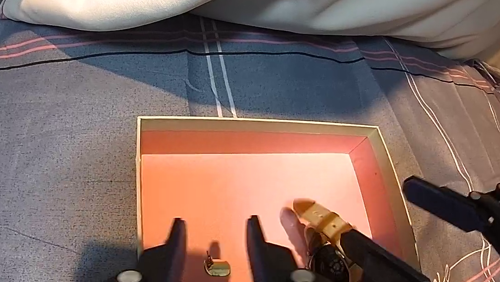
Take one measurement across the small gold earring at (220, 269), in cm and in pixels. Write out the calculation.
Actual size ≈ 2.1 cm
Endpoints: (203, 261), (230, 274)
Apparent size = sqrt((230 - 203)^2 + (274 - 261)^2) = 30 px
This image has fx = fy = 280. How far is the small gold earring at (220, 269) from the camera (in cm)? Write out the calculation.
Distance = focal length * actual size / apparent size = 280 * 2.1 / 30 = 19.6 cm
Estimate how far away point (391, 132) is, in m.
0.27
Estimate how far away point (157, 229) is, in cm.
19.1
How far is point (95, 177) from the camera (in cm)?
19.6
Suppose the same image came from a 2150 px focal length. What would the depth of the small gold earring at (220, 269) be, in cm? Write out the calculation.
Distance = focal length * actual size / apparent size = 2150 * 2.1 / 30 = 150.5 cm
